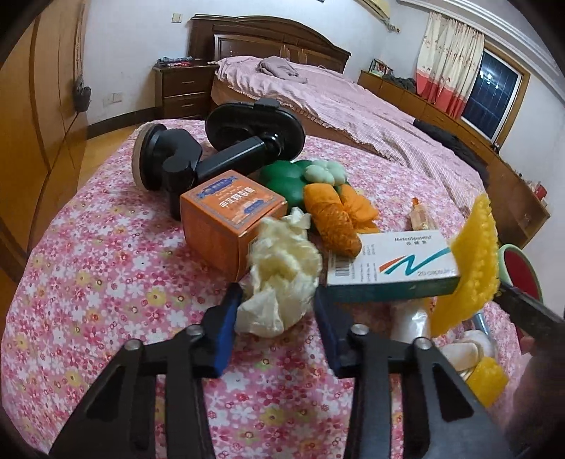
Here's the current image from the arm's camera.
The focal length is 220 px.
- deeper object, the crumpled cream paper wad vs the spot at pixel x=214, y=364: crumpled cream paper wad
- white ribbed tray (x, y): Not in this picture
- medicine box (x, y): x=388, y=272
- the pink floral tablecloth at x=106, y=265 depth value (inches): 4.5
